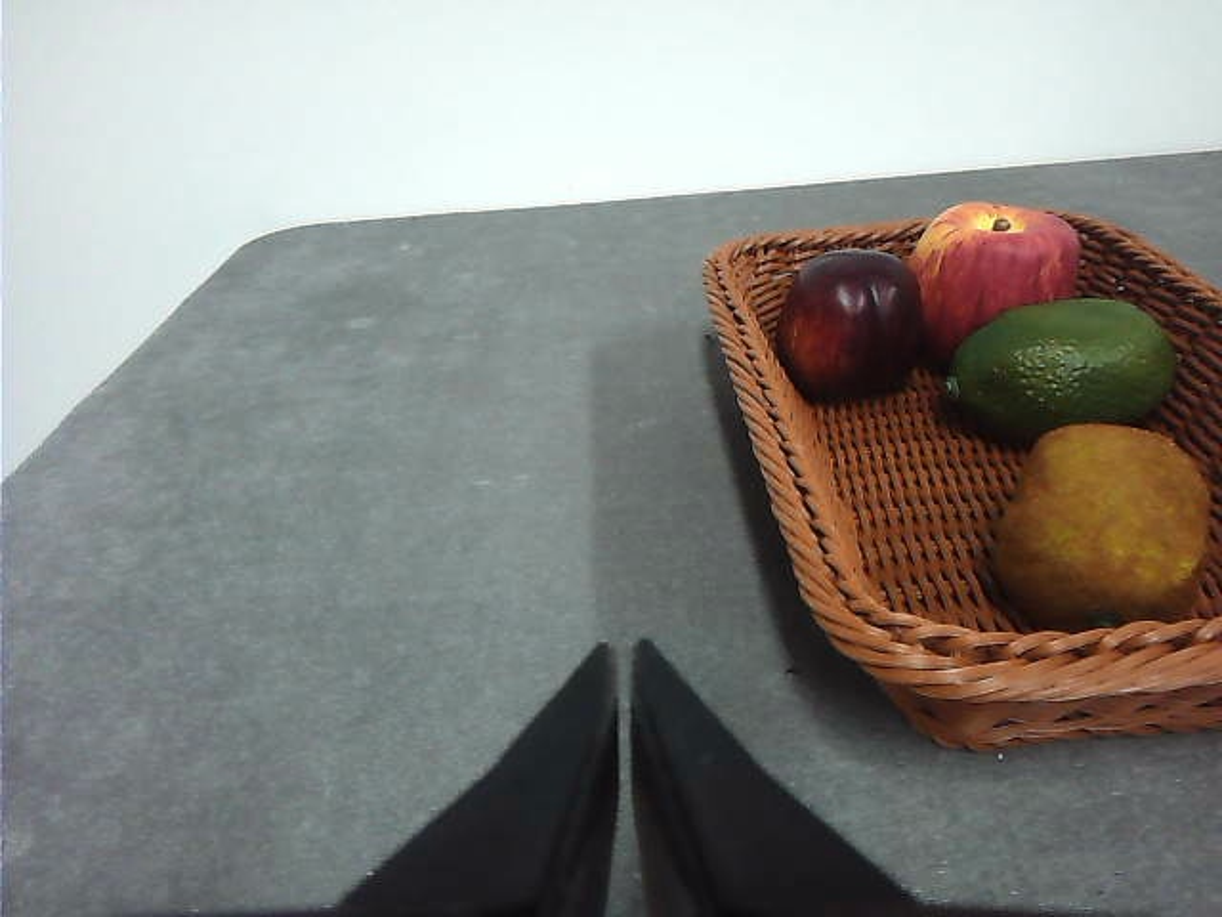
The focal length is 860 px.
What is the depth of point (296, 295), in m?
0.575
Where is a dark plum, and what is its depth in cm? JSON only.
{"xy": [852, 321], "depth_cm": 35.4}
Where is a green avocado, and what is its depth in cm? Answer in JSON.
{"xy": [1060, 365], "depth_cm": 31.8}
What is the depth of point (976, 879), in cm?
21.3
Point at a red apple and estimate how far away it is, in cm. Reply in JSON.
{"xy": [995, 268], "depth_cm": 35.7}
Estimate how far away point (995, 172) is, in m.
0.692
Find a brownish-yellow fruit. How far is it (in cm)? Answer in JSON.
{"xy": [1100, 526], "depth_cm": 24.1}
